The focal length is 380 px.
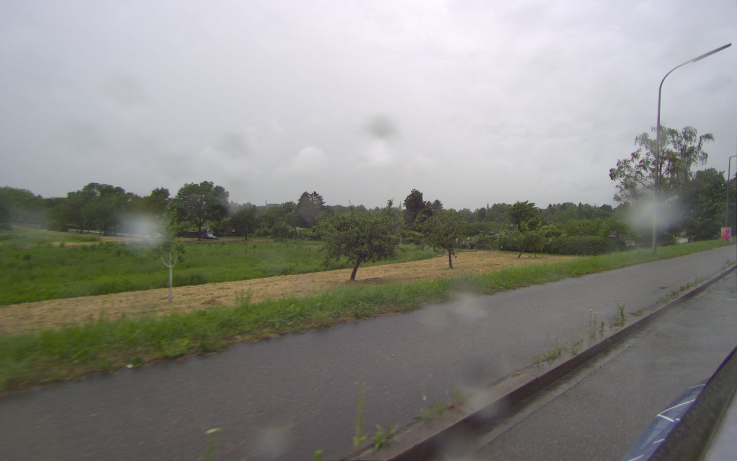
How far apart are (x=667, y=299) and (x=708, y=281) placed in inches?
155

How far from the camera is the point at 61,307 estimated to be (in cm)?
1757

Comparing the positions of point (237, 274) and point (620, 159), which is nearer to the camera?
point (237, 274)

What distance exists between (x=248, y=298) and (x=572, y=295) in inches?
526

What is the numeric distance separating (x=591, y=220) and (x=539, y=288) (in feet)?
154

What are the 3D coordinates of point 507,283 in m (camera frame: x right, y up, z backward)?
(3.08, -1.18, -8.17)

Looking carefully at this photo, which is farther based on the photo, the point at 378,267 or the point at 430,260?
the point at 430,260

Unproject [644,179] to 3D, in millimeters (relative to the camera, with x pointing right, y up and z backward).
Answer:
(35104, 5538, -47600)

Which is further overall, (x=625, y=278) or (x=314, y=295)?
(x=314, y=295)

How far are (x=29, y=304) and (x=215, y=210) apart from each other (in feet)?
205

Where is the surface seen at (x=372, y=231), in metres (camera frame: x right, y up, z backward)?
(0.46, -0.26, -20.28)

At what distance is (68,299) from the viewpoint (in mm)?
20500

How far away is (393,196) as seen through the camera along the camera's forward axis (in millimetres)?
22387

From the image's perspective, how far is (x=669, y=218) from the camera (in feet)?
150

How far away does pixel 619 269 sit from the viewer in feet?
39.1

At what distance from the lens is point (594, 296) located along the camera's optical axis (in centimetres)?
744

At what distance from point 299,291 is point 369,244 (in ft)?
14.1

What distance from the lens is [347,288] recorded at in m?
18.7

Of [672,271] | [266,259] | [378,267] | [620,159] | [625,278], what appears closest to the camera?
[625,278]

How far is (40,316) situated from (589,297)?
1813 centimetres

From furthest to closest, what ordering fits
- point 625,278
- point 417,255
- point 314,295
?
point 417,255 → point 314,295 → point 625,278

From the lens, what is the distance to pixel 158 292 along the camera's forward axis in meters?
22.2

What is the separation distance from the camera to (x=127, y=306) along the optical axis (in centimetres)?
1569
